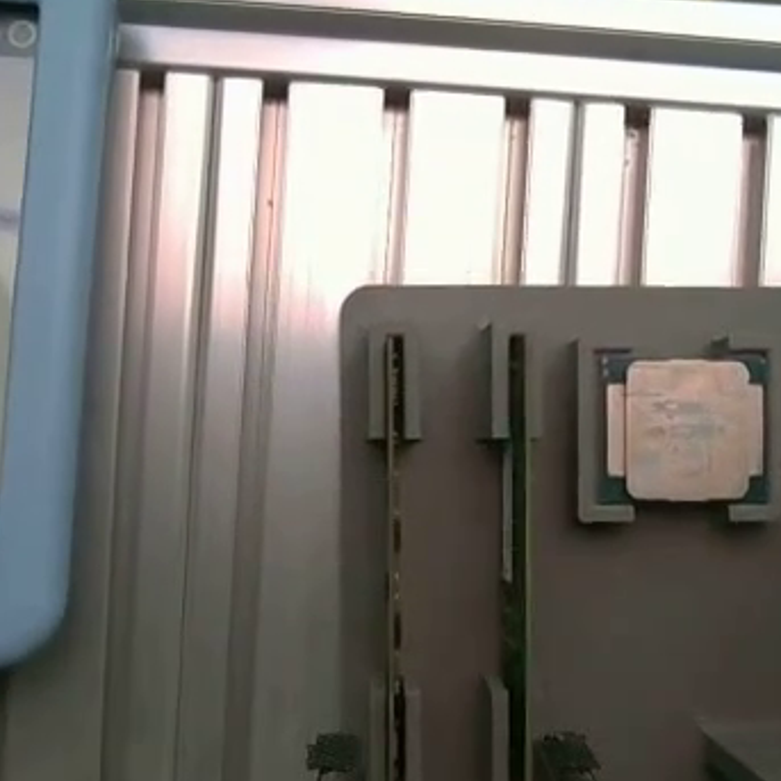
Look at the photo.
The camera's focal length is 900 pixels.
To move the square silver processor closer to the middle of the picture, which way would it have to go, left or right?
Left.
Would cropping away the right half of the photo leave the square silver processor in it?
No.
